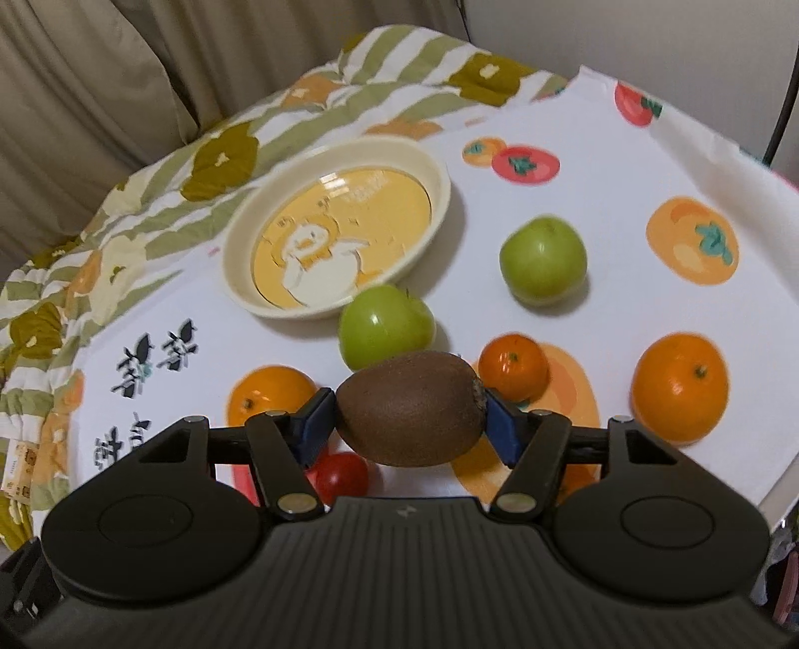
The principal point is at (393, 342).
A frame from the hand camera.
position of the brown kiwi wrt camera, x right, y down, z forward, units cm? (0.2, 3.4, 12.0)
